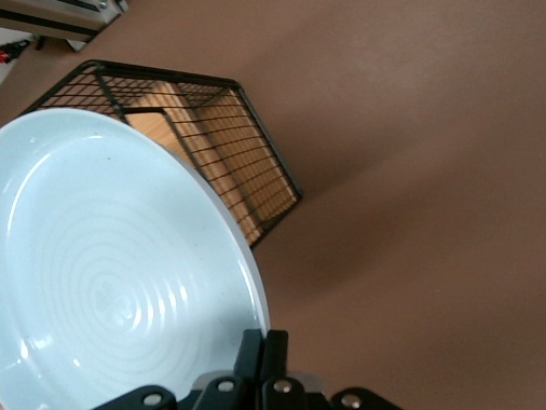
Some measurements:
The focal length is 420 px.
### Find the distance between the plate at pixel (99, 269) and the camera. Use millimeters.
209

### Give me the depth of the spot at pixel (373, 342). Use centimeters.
52.0

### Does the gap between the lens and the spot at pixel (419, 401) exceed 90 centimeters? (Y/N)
N

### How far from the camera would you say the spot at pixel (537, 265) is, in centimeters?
44.3

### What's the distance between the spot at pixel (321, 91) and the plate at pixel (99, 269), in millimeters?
334

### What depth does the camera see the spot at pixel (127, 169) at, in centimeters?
18.3

